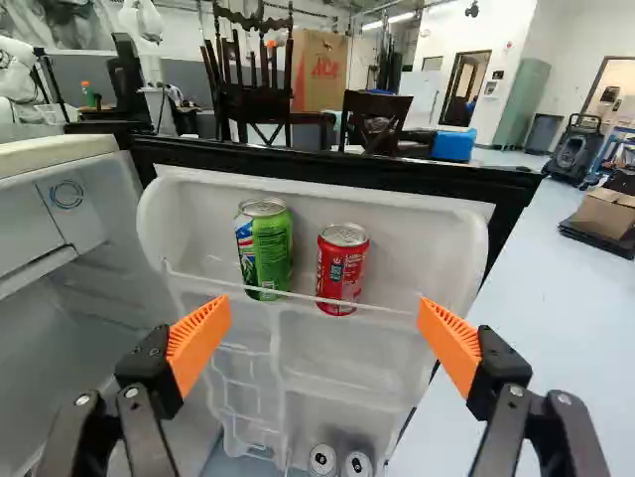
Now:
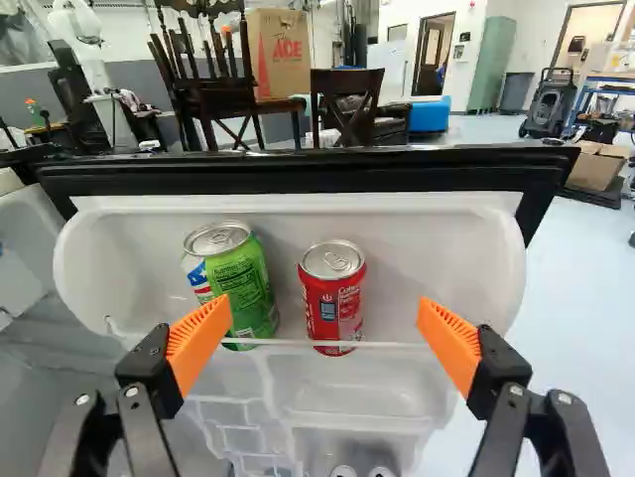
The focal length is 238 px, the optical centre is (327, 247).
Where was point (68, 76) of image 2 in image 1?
[126, 66]
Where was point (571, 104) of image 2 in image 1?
[597, 152]
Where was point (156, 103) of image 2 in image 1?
[197, 102]
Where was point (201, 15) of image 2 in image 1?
[253, 29]
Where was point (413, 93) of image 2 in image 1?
[440, 122]
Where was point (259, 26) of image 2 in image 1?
[303, 44]
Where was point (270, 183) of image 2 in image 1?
[306, 173]
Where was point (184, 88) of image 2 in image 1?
[227, 92]
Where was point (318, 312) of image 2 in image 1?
[328, 273]
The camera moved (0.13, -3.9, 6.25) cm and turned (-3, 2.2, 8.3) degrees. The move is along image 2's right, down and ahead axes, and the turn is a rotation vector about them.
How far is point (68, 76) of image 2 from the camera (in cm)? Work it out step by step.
In image 1: (126, 66)
Lens distortion: too large to triangulate
Depth ≈ 151.7 cm
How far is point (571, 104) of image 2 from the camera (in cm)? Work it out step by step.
In image 1: (597, 152)
Lens distortion: too large to triangulate
Depth ≈ 304.1 cm
